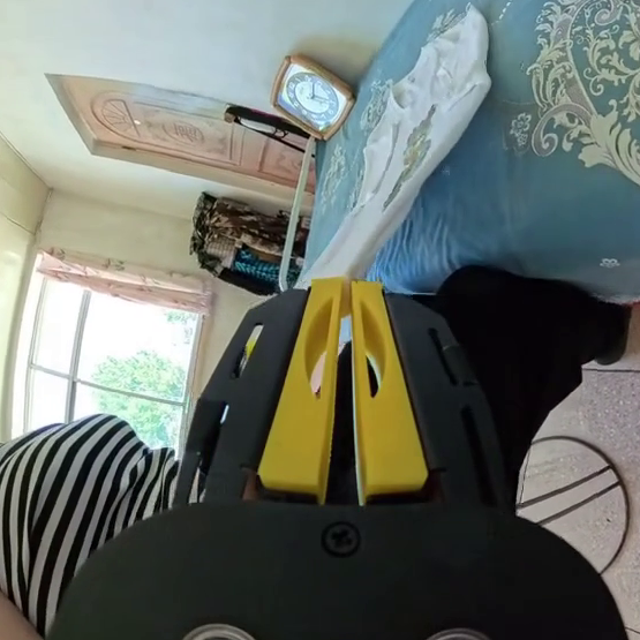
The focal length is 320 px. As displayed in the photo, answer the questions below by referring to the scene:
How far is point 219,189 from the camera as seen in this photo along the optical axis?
9.563 feet

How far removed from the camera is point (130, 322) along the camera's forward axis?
372.3 centimetres

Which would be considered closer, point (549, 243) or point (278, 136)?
point (549, 243)

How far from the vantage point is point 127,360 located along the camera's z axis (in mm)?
3724

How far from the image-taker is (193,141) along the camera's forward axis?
2273mm

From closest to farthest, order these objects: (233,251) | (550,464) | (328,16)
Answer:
1. (550,464)
2. (328,16)
3. (233,251)

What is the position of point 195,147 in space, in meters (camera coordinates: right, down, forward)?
(-1.071, -1.426, 2.357)

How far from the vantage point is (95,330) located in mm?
3616

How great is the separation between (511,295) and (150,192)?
3718 millimetres

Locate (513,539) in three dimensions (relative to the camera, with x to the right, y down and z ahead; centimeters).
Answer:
(3.4, 4.1, 4.5)

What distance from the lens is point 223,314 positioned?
386.9cm

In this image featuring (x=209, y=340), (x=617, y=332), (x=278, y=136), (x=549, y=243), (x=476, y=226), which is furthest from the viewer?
(x=209, y=340)

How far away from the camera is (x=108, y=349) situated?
366.6 centimetres

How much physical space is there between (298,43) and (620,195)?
5.041ft

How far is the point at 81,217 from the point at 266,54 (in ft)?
11.46

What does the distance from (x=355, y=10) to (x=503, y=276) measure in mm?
1271

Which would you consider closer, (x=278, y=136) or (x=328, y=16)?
(x=328, y=16)

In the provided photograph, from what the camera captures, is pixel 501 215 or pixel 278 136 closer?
pixel 501 215

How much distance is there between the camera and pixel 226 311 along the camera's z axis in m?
3.88

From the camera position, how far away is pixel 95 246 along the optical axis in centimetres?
342.1

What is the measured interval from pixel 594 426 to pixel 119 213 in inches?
182.19

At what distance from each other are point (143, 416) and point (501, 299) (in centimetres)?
439.2

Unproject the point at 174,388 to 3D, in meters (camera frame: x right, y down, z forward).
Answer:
(-1.849, 0.886, 3.864)
